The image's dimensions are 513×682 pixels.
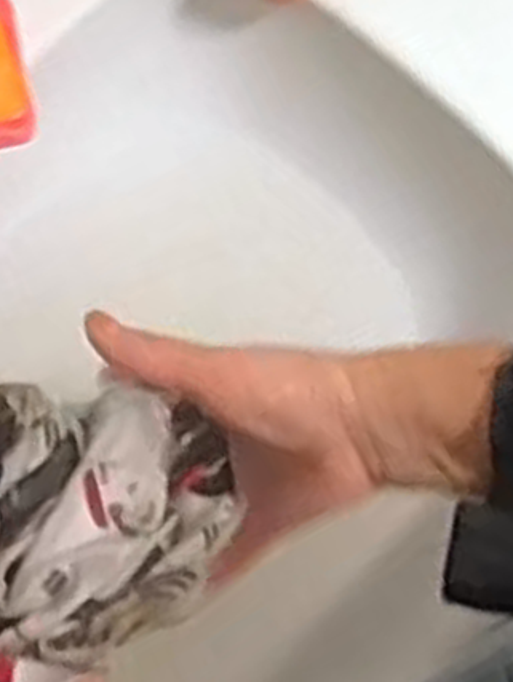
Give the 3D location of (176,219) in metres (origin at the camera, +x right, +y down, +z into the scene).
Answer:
(-0.047, -0.071, 0.718)

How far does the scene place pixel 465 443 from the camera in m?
0.470

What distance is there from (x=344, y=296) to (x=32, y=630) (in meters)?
0.342

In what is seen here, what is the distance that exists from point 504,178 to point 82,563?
31.3 cm

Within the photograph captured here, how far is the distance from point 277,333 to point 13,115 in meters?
0.222

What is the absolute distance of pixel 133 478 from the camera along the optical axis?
18.81 inches

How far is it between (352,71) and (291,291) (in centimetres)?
14.5

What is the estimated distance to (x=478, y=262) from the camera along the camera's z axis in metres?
0.687

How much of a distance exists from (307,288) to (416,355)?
0.260 m

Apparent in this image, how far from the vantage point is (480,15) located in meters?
0.638

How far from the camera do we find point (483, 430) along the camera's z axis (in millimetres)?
460

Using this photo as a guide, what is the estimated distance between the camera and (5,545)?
1.482 ft

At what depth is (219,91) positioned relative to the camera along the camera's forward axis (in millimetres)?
684

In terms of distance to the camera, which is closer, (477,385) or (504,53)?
(477,385)

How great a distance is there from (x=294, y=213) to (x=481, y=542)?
0.992 ft

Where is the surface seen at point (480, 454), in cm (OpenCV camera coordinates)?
(8.2, 4.1, 46.8)

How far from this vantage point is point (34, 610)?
1.490 ft

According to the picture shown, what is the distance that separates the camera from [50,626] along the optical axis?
0.449m

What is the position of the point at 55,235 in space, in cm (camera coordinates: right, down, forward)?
(-11.5, -6.0, 70.1)
